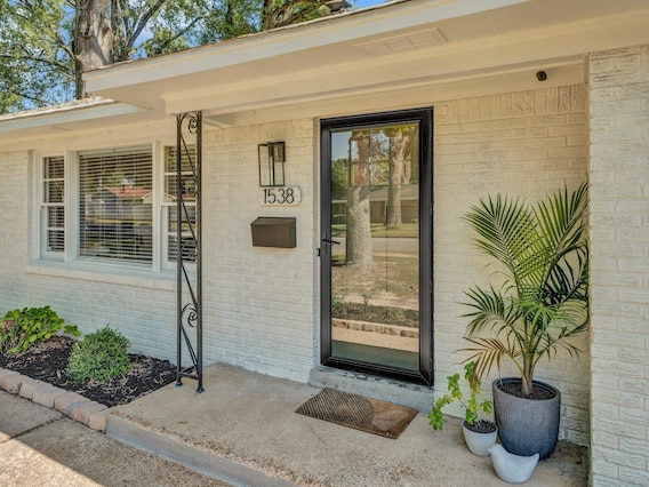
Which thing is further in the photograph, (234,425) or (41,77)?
(41,77)

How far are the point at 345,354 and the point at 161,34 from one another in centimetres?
1571

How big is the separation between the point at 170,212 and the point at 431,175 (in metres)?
2.97

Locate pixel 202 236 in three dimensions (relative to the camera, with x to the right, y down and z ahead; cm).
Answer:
(-122, -7, 459)

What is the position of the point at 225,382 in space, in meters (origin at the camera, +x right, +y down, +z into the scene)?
(-0.87, 1.22, 4.02)

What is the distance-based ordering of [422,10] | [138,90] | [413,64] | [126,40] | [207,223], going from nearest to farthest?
[422,10]
[413,64]
[138,90]
[207,223]
[126,40]

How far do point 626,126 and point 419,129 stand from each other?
146cm

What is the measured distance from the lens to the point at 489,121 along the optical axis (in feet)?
10.7

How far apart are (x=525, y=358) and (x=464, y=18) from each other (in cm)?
200

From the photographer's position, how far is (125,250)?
543 cm

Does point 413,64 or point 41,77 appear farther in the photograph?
point 41,77

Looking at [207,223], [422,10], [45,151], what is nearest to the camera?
[422,10]

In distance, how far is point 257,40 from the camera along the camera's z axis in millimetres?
2814

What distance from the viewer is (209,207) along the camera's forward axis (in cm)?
453

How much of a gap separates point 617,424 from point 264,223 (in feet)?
9.47

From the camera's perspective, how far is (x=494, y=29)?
2.39 metres

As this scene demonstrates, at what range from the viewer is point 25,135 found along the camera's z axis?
5492mm

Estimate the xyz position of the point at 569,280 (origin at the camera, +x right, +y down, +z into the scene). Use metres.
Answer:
(1.55, 0.23, 2.92)

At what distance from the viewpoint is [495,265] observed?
3.25 m

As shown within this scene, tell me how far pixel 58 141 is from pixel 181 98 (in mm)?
2872

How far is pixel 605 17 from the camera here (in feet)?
7.50

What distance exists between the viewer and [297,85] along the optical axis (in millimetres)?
3168

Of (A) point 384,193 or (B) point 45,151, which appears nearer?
(A) point 384,193
